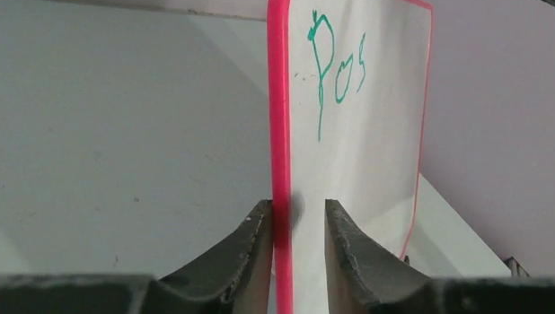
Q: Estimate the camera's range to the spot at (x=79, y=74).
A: The spot at (x=79, y=74) has a depth from the camera of 38.1 centimetres.
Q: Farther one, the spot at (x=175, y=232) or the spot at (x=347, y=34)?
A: Ranking the spot at (x=175, y=232) and the spot at (x=347, y=34) by depth, the farther comes out as the spot at (x=175, y=232).
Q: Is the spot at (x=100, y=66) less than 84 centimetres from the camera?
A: Yes.
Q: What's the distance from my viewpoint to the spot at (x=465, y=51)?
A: Looking through the camera, the spot at (x=465, y=51) is about 71.7 centimetres away.
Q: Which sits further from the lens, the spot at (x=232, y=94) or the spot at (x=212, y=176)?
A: Of the spot at (x=212, y=176) and the spot at (x=232, y=94), the one farther from the camera is the spot at (x=232, y=94).
